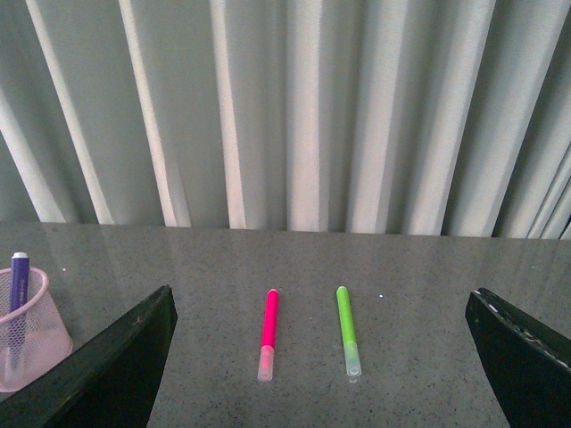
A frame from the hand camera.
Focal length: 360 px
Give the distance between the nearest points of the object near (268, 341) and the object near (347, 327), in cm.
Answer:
Approx. 8cm.
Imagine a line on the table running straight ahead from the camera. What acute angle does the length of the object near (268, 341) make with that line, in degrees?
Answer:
Approx. 3°.
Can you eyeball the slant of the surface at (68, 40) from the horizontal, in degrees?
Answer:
Approx. 85°.
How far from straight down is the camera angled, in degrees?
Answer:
Approx. 62°.
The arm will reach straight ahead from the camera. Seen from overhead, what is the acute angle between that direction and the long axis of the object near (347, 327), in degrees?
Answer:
Approx. 2°.
